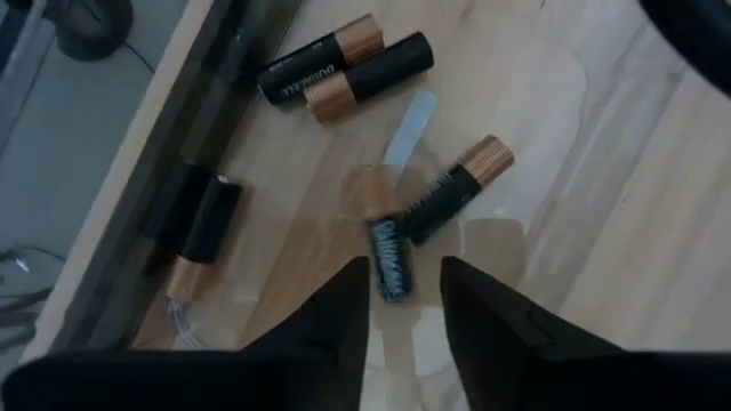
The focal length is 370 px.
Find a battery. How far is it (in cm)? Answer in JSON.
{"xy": [354, 41], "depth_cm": 13.1}
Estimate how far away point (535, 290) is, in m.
0.144
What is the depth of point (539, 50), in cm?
14.1
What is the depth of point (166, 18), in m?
0.137
